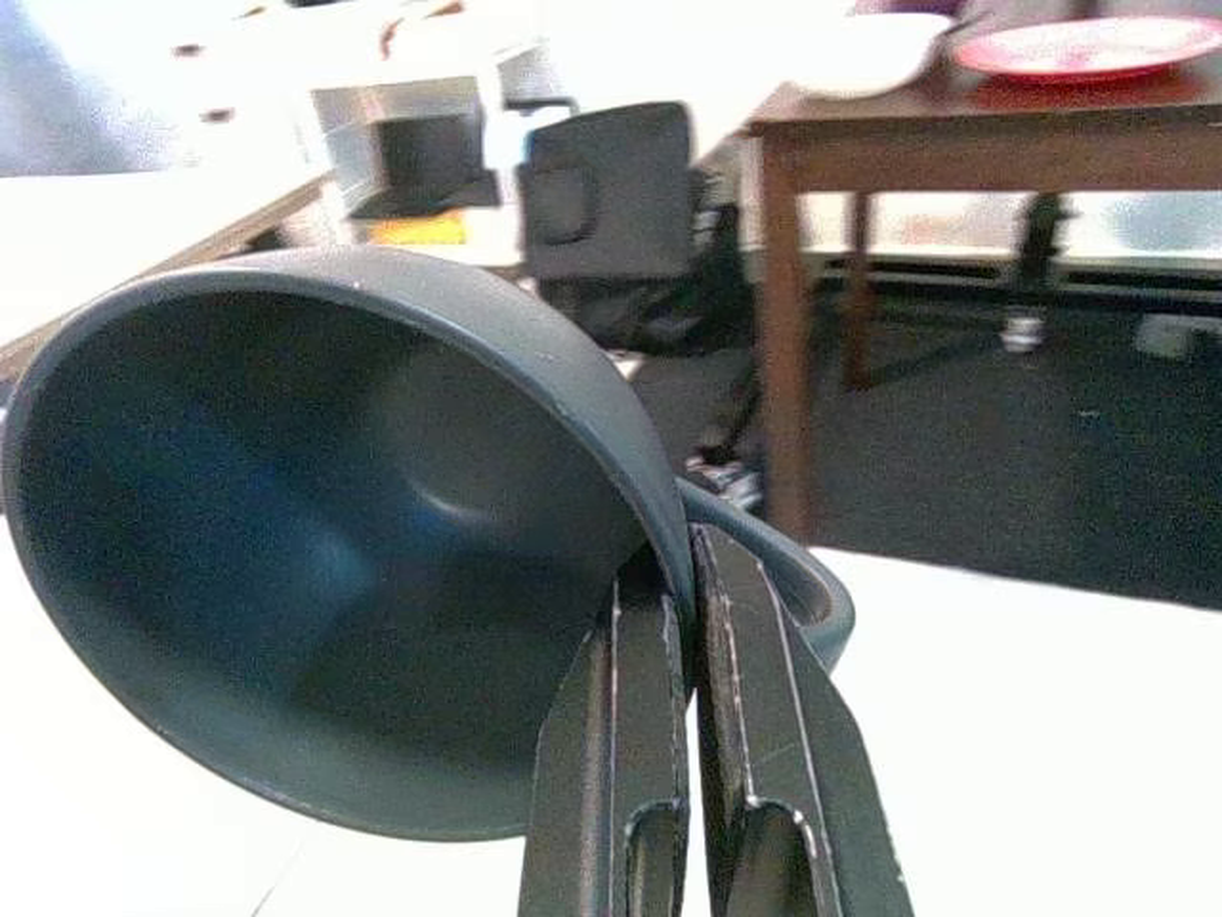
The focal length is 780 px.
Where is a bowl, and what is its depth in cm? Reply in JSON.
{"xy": [860, 56], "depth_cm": 75.5}
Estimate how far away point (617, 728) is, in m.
0.067
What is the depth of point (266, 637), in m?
0.128
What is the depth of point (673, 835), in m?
0.061
